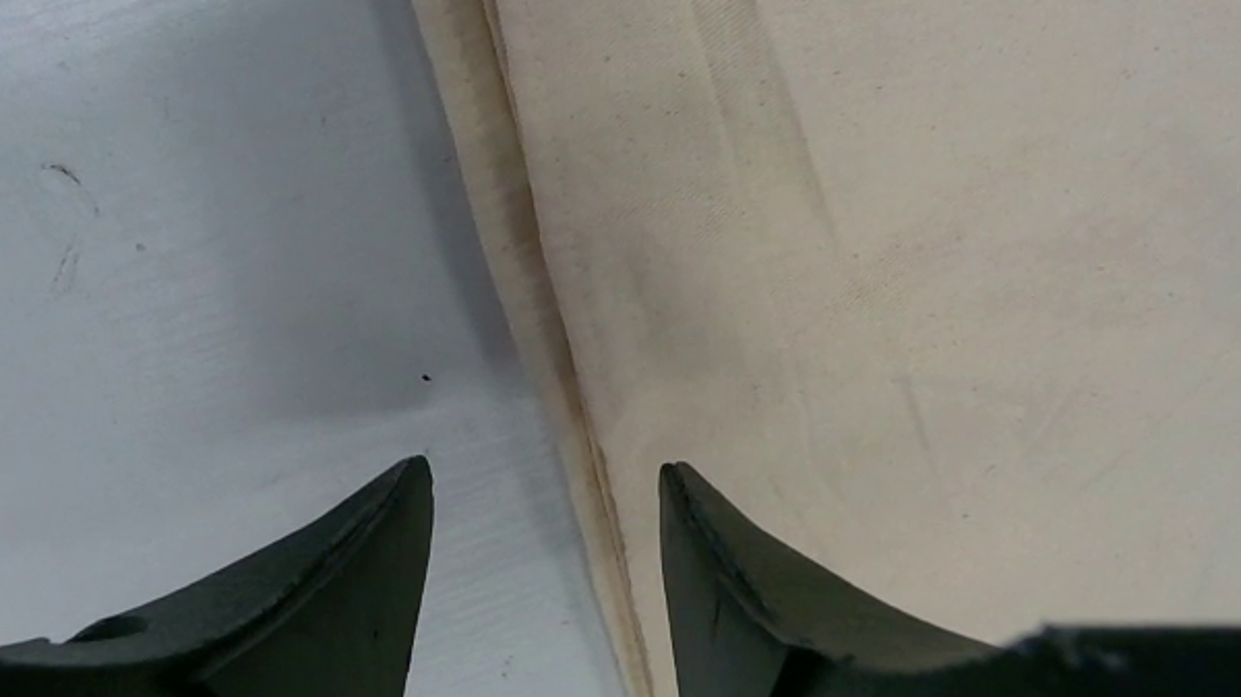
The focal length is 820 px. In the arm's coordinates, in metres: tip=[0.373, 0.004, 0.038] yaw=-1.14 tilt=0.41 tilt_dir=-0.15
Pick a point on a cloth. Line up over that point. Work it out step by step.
Cloth: at (853, 176)
Spot straight below the gripper: (525, 407)
Offset right in the image ~ 0.066 m
Offset up in the image ~ 0.045 m
Image right, in the arm's axes = (cos(yaw), sin(yaw)) = (cos(-1.14), sin(-1.14)) = (0.418, -0.909)
Image up, in the arm's axes = (-sin(yaw), cos(yaw)) = (0.909, 0.418)
Move = offset right * image right + offset up * image up = 0.066 * (0.418, -0.909) + 0.045 * (0.909, 0.418) = (0.068, -0.041) m
Goal = tip + move = (0.373, 0.004) + (0.068, -0.041) = (0.441, -0.037) m
Distance to move = sqrt(0.068**2 + (-0.041)**2) = 0.079 m
Lined up already (within 0.02 m)? 0.079 >= 0.02, so no
